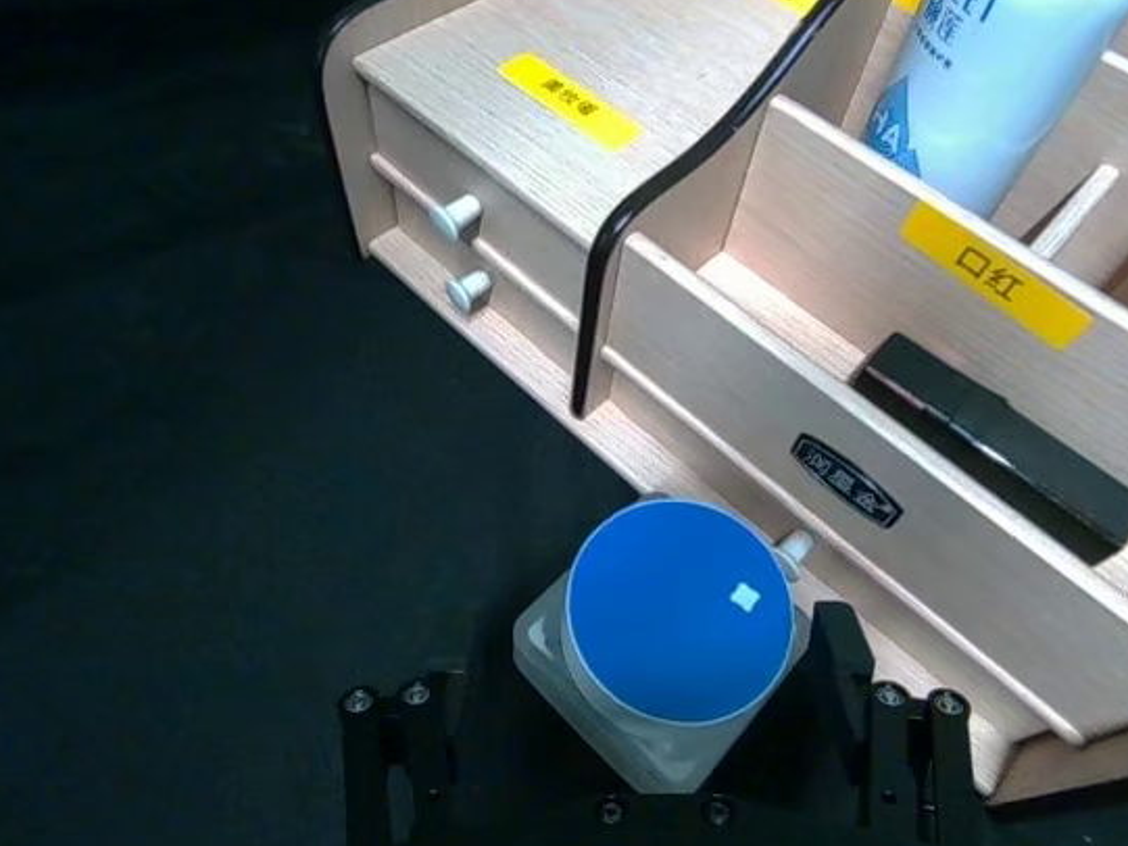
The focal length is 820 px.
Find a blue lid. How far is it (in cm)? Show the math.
Location: (680, 613)
Edge pixels: (568, 611), (791, 611)
Span in pixels = 791 - 568 = 223 px
True span: about 5.2 cm
Depth = focal length * true span / span in pixels = 820 * 5.2 / 223 = 19.1 cm
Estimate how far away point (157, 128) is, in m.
0.34
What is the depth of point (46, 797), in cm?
20.4
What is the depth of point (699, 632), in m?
0.19
